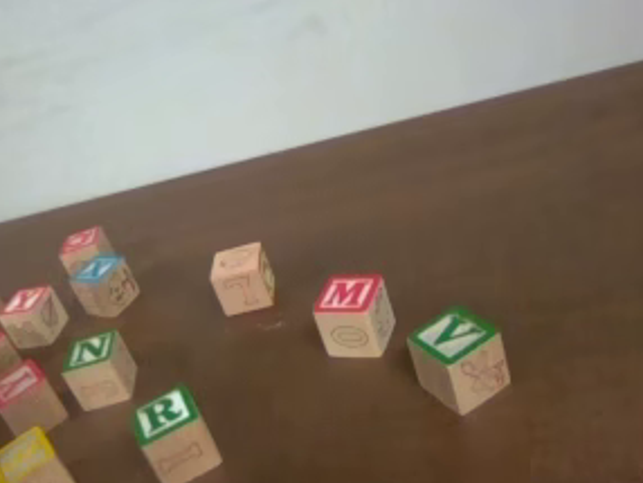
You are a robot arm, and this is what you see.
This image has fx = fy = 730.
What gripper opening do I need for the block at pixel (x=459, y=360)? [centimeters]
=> Approximately 4 centimeters.
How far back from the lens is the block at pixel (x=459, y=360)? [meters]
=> Approximately 0.31 meters.
